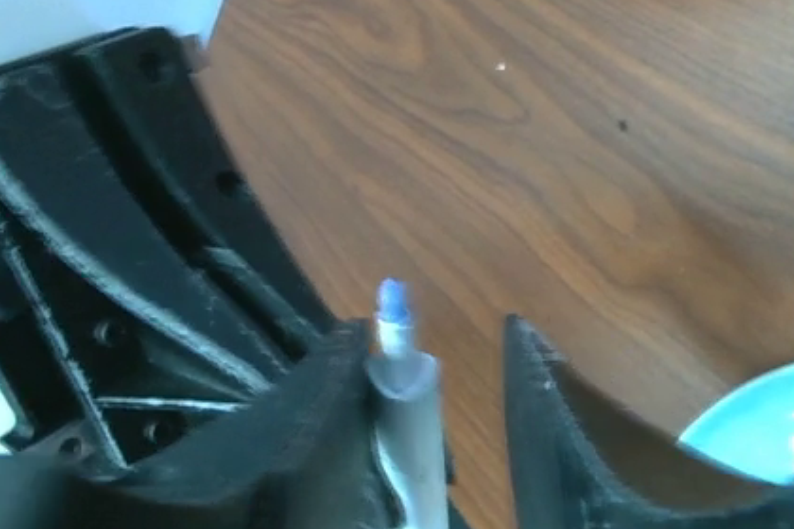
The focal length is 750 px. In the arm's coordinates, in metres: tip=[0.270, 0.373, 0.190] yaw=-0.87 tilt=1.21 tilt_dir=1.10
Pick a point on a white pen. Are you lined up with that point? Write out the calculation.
White pen: at (405, 375)
Going straight down, the gripper lands at: (782, 347)
Offset right in the picture ≈ 0.004 m
Offset up in the picture ≈ -0.008 m
Picture right, in the arm's axes = (cos(yaw), sin(yaw)) = (cos(-0.87), sin(-0.87)) = (0.645, -0.764)
Picture up, in the arm's axes = (-sin(yaw), cos(yaw)) = (0.764, 0.645)
Move = offset right × picture right + offset up × picture up = 0.004 × (0.645, -0.764) + (-0.008) × (0.764, 0.645) = (-0.004, -0.008) m
Goal = tip + move = (0.270, 0.373) + (-0.004, -0.008) = (0.266, 0.365) m
Distance to move = √((-0.004)² + (-0.008)²) = 0.009 m
Lined up (within 0.02 m)? 0.009 < 0.02, so yes
